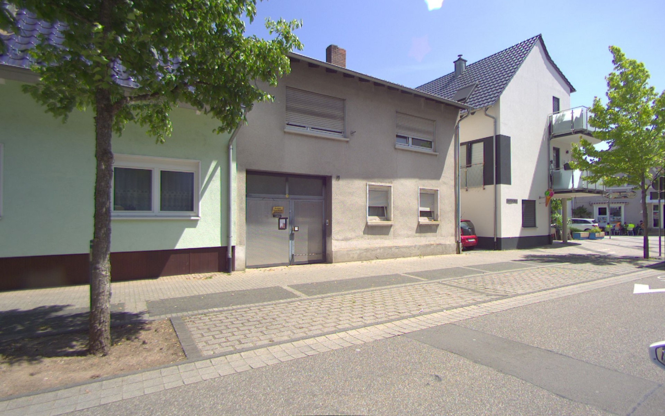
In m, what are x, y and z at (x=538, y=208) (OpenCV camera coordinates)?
(11.08, -0.12, 18.55)

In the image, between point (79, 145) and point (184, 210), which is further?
point (184, 210)

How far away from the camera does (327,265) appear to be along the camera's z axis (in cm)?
1015

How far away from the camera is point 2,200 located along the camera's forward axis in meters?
6.76

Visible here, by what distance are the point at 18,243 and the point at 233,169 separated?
4.72m

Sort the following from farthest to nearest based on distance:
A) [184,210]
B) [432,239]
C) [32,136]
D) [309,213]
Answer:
[432,239] → [309,213] → [184,210] → [32,136]

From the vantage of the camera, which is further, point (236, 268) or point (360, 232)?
point (360, 232)

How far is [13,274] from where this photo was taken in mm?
6850

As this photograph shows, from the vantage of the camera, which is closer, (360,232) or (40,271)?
(40,271)

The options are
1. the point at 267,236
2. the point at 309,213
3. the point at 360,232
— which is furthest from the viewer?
the point at 360,232

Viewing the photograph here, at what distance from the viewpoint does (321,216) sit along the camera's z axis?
1132cm

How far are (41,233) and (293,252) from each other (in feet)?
19.7

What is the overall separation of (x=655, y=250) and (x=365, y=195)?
12766 millimetres

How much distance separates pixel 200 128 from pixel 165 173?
140 cm

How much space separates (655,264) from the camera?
11.1m

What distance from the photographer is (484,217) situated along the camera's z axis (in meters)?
16.9

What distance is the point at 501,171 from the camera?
16.5 m

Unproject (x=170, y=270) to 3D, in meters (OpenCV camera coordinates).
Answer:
(-4.05, 1.42, 8.40)

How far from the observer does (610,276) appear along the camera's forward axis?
8.94 m

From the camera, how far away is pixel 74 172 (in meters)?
7.39

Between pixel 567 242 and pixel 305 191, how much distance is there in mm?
15213

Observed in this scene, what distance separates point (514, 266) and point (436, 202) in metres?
4.27

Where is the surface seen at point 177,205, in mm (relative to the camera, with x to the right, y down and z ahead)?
(-4017, -127, 8677)
